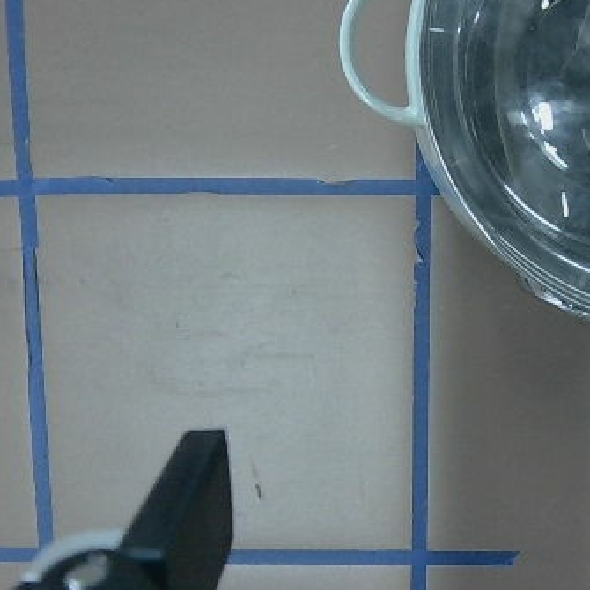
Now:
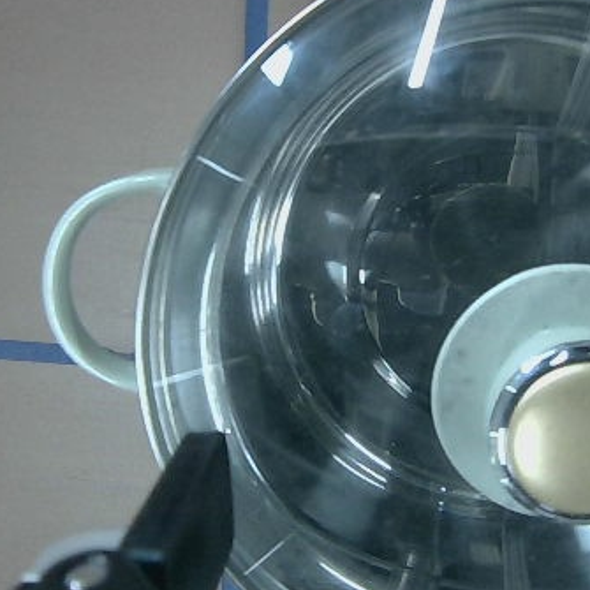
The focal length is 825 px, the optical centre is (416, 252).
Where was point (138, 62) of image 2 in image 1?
out of view
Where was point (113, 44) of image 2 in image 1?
out of view
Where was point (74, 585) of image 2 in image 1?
on the gripper
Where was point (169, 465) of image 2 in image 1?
on the gripper
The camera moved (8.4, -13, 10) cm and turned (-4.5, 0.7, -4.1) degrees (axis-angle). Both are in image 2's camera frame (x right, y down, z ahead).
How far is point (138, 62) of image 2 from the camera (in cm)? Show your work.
Same point in image 1: out of view, so can't triangulate
Depth ≈ 35.9 cm
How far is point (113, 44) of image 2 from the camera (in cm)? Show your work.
Same point in image 1: out of view, so can't triangulate
Depth ≈ 35.7 cm
